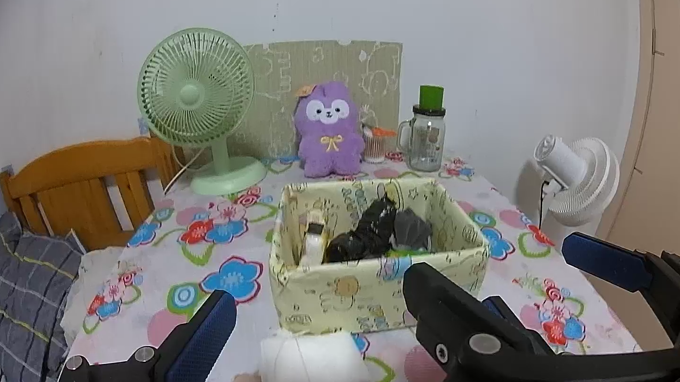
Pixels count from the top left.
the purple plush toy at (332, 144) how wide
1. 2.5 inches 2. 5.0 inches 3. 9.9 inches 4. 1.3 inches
2
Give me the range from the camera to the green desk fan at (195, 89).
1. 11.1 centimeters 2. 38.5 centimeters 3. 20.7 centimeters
2
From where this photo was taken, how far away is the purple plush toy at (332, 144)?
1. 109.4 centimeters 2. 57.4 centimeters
2
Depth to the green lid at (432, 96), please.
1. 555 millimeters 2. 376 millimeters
1
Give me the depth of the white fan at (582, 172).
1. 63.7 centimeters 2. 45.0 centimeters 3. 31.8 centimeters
1
